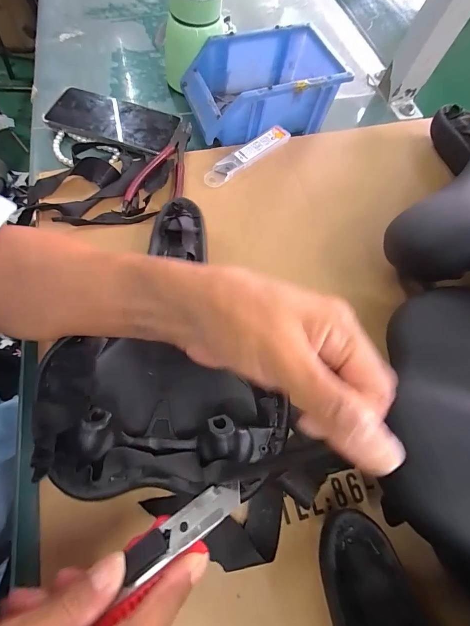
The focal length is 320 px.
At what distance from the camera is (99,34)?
459 mm

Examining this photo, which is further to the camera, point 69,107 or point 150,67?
point 150,67

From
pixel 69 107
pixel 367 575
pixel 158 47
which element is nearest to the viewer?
pixel 367 575

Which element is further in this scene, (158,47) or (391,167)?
(158,47)

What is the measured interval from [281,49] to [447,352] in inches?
16.65

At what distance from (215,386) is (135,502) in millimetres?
103

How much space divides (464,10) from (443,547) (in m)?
0.534

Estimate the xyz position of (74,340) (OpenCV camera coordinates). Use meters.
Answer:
(-0.116, 0.018, 0.220)

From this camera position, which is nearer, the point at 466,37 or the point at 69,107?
the point at 69,107

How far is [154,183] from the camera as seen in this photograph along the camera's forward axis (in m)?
0.338

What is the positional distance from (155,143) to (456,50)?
0.870m

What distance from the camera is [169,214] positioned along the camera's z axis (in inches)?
11.15

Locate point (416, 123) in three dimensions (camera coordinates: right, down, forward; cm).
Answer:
(24.1, -26.0, 42.9)

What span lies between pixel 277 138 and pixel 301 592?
42.4cm

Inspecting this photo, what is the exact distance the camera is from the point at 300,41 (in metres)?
0.398

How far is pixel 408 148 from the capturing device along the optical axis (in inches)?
16.28

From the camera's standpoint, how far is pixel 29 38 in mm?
1227

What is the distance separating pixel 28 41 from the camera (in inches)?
49.30

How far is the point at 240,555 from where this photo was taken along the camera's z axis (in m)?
0.245

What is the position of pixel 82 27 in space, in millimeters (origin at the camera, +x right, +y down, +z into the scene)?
(-262, -490, 460)

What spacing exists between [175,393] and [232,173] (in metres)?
0.252

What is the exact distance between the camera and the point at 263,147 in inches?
14.49

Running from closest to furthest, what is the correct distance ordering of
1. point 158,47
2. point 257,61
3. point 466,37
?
1. point 257,61
2. point 158,47
3. point 466,37
